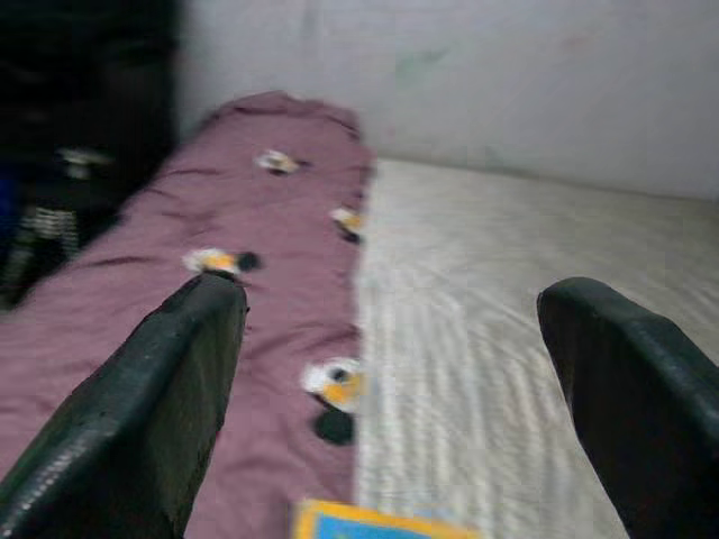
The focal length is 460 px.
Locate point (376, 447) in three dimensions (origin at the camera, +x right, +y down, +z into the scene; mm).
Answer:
(19, 186, 470)

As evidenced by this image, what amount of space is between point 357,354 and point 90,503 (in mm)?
547

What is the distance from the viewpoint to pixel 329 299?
685 mm

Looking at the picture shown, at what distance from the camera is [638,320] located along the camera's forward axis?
74 millimetres

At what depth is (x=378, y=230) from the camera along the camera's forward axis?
95.2cm

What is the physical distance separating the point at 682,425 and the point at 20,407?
58.2cm

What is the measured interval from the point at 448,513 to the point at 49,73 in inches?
43.35

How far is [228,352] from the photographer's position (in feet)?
0.301

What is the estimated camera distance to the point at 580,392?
0.288 ft

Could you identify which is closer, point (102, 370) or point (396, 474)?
point (102, 370)

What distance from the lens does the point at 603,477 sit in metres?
0.080

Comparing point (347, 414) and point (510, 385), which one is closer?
point (347, 414)

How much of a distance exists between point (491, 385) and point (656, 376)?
0.571 meters

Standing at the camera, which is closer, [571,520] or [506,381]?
[571,520]

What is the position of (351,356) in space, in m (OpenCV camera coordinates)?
(-0.010, 0.115, 0.584)

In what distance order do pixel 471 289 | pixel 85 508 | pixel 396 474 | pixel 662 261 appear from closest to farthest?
pixel 85 508 < pixel 396 474 < pixel 471 289 < pixel 662 261

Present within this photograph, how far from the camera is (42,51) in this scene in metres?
0.922

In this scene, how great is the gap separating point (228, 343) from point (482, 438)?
1.629 ft

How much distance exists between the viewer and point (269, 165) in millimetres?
1087

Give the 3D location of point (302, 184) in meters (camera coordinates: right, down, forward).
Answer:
(-0.127, -0.187, 1.032)

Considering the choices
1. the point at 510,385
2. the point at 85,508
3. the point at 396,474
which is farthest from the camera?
the point at 510,385

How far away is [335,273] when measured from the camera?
2.462ft

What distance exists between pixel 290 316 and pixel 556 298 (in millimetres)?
564
